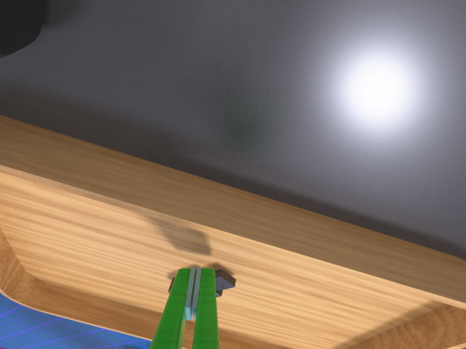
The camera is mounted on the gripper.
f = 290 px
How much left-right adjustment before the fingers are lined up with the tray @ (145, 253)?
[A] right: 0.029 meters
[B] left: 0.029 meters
[B] left: 0.029 meters
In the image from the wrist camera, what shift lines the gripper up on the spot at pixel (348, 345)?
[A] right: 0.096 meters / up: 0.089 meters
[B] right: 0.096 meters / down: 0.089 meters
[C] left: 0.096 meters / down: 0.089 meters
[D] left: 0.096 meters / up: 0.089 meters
[B] right: 0.096 meters / down: 0.089 meters
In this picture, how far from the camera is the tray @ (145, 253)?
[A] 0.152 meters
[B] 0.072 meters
[A] 0.152 meters
